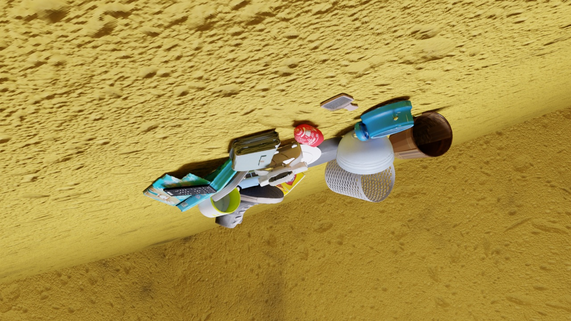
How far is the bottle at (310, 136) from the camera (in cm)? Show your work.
Edge pixels: (294, 135), (323, 135)
Real span across the line of sight ≈ 6.2 cm
Span in pixels = 323 - 294 = 29 px
Focal length ≈ 410 px
Distance from the camera = focal length * real span / span in pixels = 410 * 6.2 / 29 = 87.7 cm
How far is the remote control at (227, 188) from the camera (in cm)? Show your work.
Edge pixels: (214, 201), (246, 171)
Real span across the line of sight ≈ 10.8 cm
Span in pixels = sqrt((246 - 214)^2 + (201 - 171)^2) = 44 px
Distance from the camera = focal length * real span / span in pixels = 410 * 10.8 / 44 = 100.6 cm
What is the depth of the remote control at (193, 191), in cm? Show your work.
Edge pixels: (166, 192), (214, 188)
Real span across the line of sight ≈ 10.7 cm
Span in pixels = sqrt((214 - 166)^2 + (192 - 188)^2) = 48 px
Distance from the camera = focal length * real span / span in pixels = 410 * 10.7 / 48 = 91.4 cm
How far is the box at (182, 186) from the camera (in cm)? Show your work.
Edge pixels: (152, 198), (230, 159)
Real span across the line of sight ≈ 20.9 cm
Span in pixels = sqrt((230 - 152)^2 + (198 - 159)^2) = 87 px
Distance from the camera = focal length * real span / span in pixels = 410 * 20.9 / 87 = 98.5 cm
